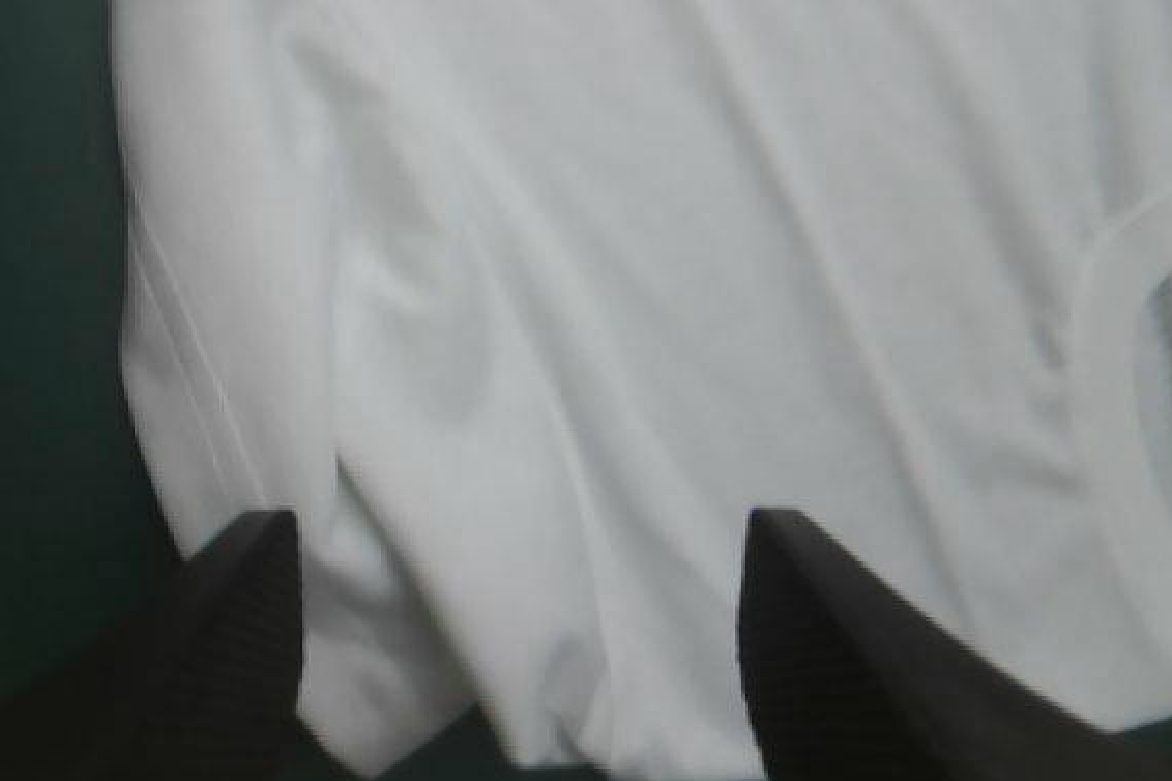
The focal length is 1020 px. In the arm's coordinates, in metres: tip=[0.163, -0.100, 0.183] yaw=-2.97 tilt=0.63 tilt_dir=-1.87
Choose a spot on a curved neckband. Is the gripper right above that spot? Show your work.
Curved neckband: at (1088, 386)
Going straight down, the gripper lands at: (369, 549)
Gap right in the image ≈ 0.208 m
Gap up in the image ≈ 0.039 m
Image right, in the arm's axes = (cos(yaw), sin(yaw)) = (cos(-2.97), sin(-2.97)) = (-0.985, -0.171)
Image up, in the arm's axes = (-sin(yaw), cos(yaw)) = (0.171, -0.985)
Move = gap right × image right + gap up × image up = 0.208 × (-0.985, -0.171) + 0.039 × (0.171, -0.985) = (-0.198, -0.074) m
New position = tip + move = (0.163, -0.100) + (-0.198, -0.074) = (-0.035, -0.174) m
Distance to move = √((-0.198)² + (-0.074)²) = 0.211 m
Lined up (within 0.02 m)? 0.211 ≥ 0.02, so no
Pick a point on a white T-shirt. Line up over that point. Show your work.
White T-shirt: at (694, 218)
Going straight down, the gripper lands at: (369, 549)
Gap right in the image ≈ 0.085 m
Gap up in the image ≈ 0.081 m
Image right, in the arm's axes = (cos(yaw), sin(yaw)) = (cos(-2.97), sin(-2.97)) = (-0.985, -0.171)
Image up, in the arm's axes = (-sin(yaw), cos(yaw)) = (0.171, -0.985)
Move = gap right × image right + gap up × image up = 0.085 × (-0.985, -0.171) + 0.081 × (0.171, -0.985) = (-0.070, -0.094) m
New position = tip + move = (0.163, -0.100) + (-0.070, -0.094) = (0.093, -0.194) m
Distance to move = √((-0.070)² + (-0.094)²) = 0.117 m
Lined up already (within 0.02 m)? 0.117 ≥ 0.02, so no
